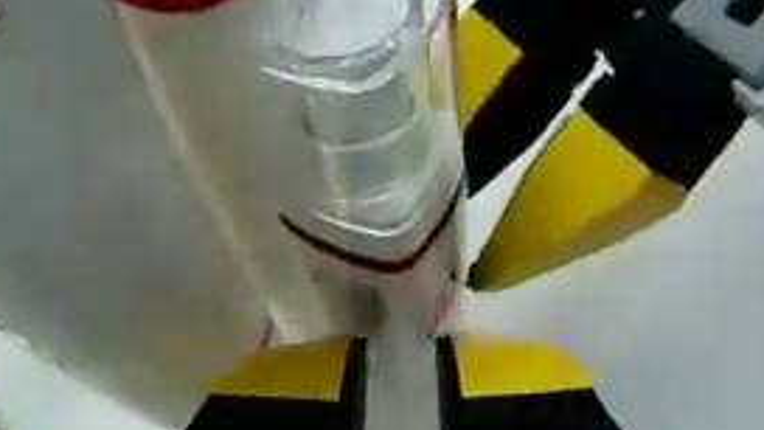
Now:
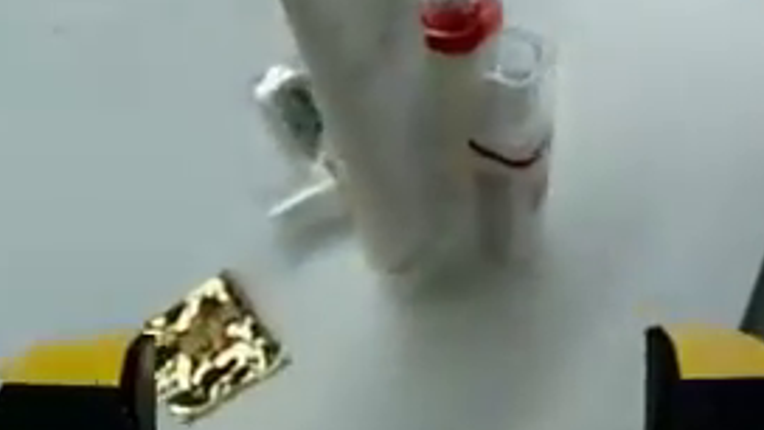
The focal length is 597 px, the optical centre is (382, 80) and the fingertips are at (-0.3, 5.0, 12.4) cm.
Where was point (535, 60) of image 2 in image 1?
[406, 17]
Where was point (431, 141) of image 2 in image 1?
[205, 193]
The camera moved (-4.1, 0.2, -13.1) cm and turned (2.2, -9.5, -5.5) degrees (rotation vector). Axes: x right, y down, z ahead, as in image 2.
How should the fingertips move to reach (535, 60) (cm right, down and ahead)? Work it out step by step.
Same point in image 1: (406, 17)
Lens distortion: too large to triangulate
Depth by eye ≈ 21.1 cm
Right of the camera = (x − centre x) × depth / focal length = (535 − 382) × 21.1 / 597 = 5.4 cm
Down from the camera = (y − centre y) × depth / focal length = (60 − 80) × 21.1 / 597 = -0.7 cm
Offset = (right, down, depth) − fingertips = (5.4, -0.7, 21.1) − (-0.3, 5.0, 12.4) = (5.7, -5.7, 8.7) cm
Is that point where the fingertips would close? no
